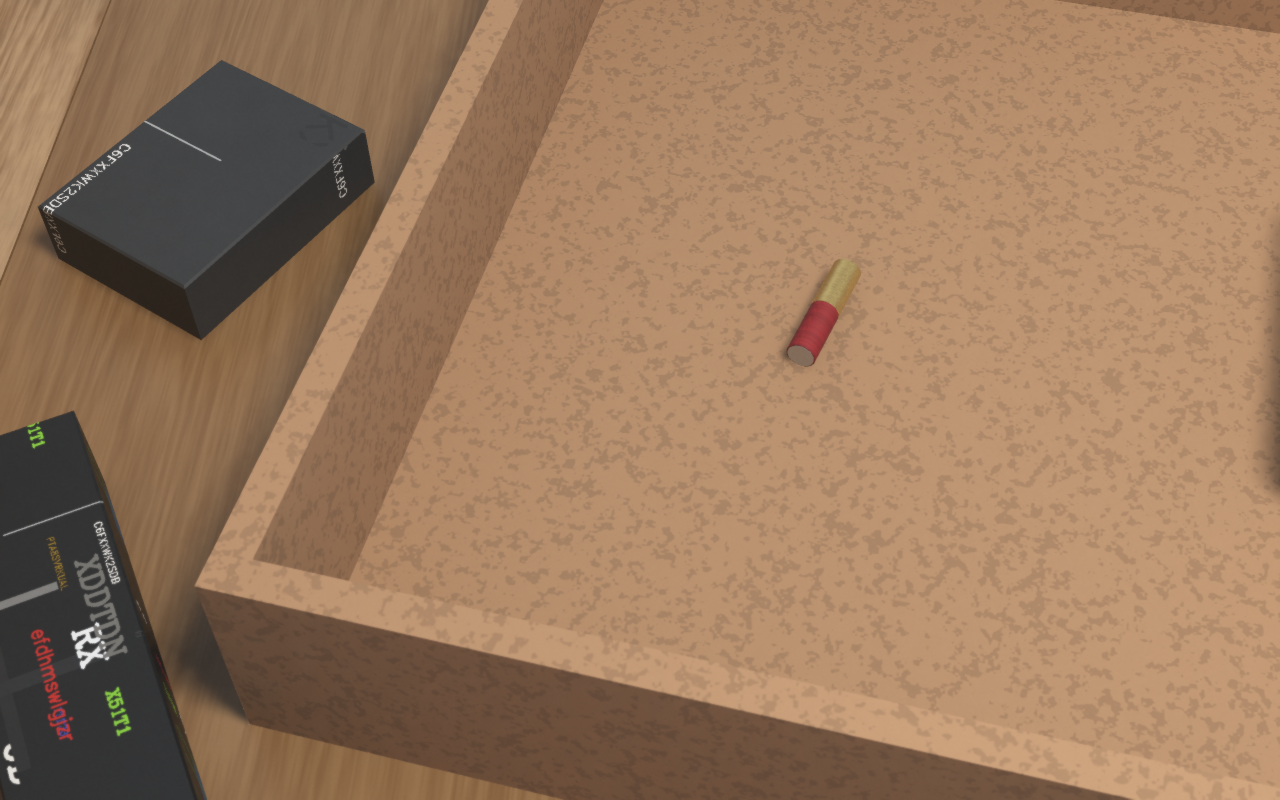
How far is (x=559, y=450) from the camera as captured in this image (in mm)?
573

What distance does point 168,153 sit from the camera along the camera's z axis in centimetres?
62.9

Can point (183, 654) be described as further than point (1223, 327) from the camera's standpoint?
No

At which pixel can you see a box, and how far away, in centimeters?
[209,197], 61.5 centimeters

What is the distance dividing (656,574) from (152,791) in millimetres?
164

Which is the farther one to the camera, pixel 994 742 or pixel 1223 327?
pixel 1223 327

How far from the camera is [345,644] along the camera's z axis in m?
0.460

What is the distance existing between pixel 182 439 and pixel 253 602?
143mm

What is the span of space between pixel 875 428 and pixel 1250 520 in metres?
0.121

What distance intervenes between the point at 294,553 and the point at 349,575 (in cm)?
5.3

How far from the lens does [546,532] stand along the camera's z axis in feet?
1.815

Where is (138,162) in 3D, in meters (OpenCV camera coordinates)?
(-0.180, -0.085, 0.627)

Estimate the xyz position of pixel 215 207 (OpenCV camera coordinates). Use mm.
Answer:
(-149, -67, 612)

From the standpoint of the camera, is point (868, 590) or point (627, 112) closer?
point (868, 590)

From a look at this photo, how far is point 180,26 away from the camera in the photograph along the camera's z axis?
0.718m

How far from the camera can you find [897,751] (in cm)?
42.7

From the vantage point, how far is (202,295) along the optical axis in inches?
23.56

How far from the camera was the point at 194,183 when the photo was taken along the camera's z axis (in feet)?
2.032
